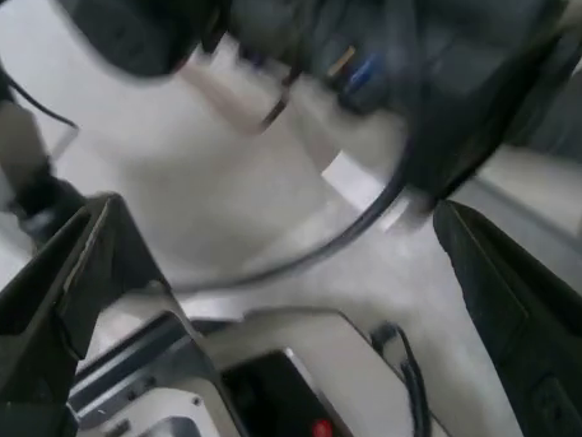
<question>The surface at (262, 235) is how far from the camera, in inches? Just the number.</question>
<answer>39.1</answer>
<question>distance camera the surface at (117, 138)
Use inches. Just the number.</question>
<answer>27.5</answer>
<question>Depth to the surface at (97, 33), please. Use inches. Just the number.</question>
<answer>10.4</answer>
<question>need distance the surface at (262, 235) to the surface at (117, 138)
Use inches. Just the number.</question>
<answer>16.4</answer>
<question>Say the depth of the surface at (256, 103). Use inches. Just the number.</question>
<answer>30.8</answer>
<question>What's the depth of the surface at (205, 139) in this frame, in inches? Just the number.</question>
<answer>30.2</answer>
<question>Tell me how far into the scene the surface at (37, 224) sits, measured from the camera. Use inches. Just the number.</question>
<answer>17.0</answer>
